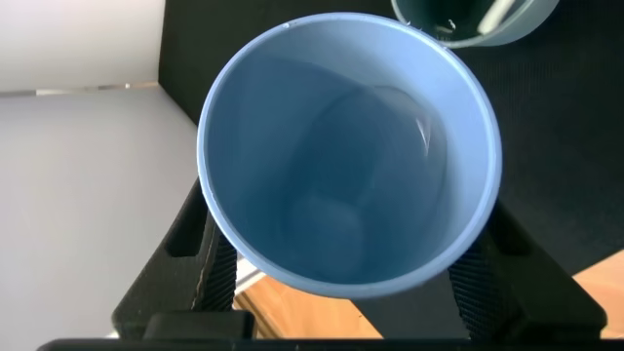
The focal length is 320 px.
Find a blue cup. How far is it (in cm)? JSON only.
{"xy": [349, 137], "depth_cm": 12.7}
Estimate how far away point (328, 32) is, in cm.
9.1
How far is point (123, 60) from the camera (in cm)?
52.5
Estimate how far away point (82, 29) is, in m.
0.456
